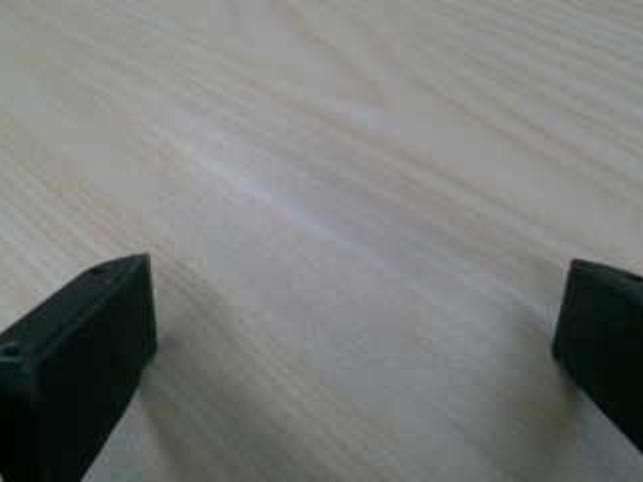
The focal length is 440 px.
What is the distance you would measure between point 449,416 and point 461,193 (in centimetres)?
5.8

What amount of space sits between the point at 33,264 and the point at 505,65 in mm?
152

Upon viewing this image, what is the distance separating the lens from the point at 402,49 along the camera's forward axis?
147 millimetres

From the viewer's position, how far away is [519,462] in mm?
91

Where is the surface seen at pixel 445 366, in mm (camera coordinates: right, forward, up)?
(28, 99, -28)

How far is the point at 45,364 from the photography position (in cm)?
5.2

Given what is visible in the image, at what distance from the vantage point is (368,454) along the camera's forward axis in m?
0.091

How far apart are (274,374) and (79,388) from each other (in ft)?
0.151

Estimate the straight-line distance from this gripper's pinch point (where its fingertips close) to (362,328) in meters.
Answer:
0.017

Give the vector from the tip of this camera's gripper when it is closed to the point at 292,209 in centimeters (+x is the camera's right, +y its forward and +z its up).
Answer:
(-1.4, 0.5, 1.5)

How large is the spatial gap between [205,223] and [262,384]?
4.4cm

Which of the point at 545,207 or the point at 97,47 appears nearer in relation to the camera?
the point at 545,207

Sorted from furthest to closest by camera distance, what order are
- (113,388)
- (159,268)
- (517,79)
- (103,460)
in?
(517,79), (159,268), (103,460), (113,388)

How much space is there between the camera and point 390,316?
0.342 feet

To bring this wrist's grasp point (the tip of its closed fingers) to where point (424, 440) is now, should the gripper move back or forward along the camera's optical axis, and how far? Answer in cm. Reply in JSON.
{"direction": "back", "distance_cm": 2.1}

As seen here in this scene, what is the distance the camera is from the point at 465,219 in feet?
0.383

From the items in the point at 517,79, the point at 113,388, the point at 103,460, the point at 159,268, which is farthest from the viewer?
the point at 517,79

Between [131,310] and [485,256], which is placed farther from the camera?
[485,256]

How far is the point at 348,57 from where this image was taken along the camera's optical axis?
14.5cm

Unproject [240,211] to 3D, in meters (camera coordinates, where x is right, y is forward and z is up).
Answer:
(-0.022, 0.117, 0.008)

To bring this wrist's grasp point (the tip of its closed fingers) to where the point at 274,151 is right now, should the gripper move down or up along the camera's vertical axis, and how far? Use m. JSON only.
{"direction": "up", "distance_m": 0.032}

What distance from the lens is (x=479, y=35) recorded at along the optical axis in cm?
15.1

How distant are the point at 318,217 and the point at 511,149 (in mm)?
61

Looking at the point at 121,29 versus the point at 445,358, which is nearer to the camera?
the point at 445,358

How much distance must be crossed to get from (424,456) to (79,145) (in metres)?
0.123

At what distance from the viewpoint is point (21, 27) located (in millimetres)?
150

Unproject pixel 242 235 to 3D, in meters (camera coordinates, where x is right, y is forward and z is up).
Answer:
(-0.021, 0.114, 0.001)
